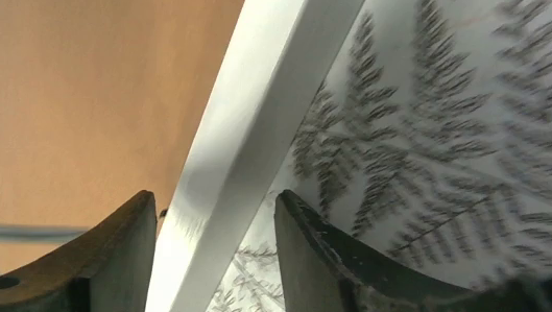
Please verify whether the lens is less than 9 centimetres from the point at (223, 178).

No.

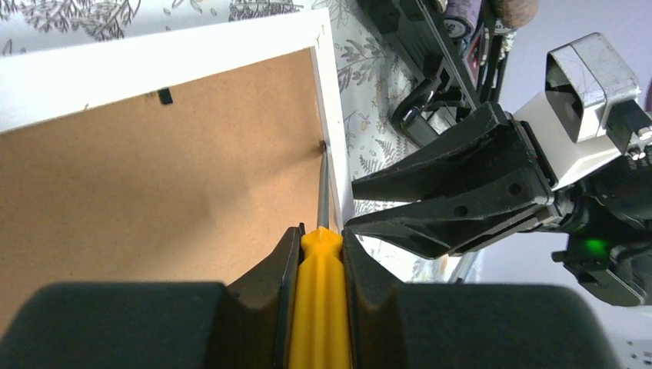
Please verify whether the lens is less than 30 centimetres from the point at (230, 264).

Yes.

